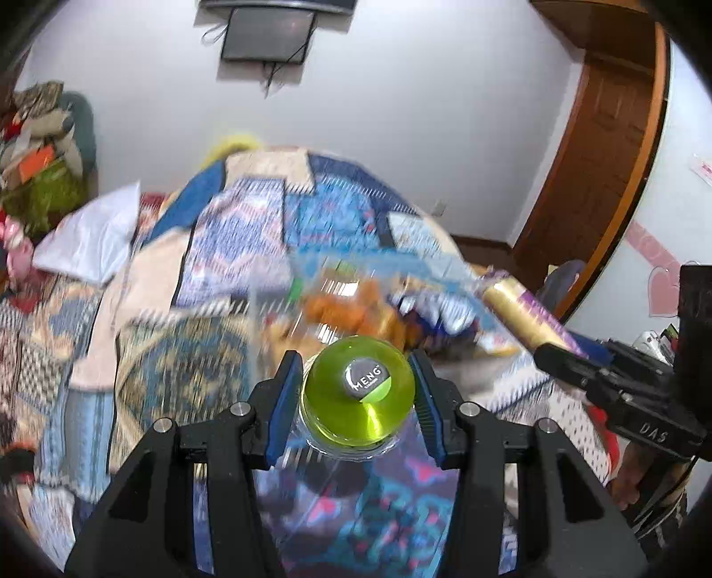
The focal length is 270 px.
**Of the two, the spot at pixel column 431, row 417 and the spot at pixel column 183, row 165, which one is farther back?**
The spot at pixel column 183, row 165.

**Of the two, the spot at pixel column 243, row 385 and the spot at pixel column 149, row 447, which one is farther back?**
The spot at pixel column 243, row 385.

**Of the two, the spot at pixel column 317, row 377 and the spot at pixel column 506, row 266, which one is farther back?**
The spot at pixel column 506, row 266.

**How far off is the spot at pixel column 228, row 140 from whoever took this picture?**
111.6 cm.

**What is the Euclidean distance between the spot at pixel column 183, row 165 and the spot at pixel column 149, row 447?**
151.4 cm.

